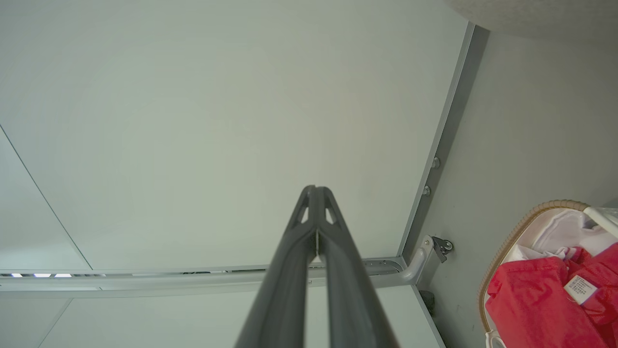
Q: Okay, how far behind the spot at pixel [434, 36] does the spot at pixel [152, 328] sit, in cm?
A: My estimate is 10.3 cm.
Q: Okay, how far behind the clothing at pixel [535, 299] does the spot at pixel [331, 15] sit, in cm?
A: My estimate is 19.5 cm.
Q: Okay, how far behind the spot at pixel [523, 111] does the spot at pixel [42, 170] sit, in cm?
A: My estimate is 10.9 cm.
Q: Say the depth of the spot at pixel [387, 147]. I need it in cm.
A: Approximately 69.4 cm.
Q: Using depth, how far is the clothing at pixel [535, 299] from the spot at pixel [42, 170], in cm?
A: Close to 109.5 cm.
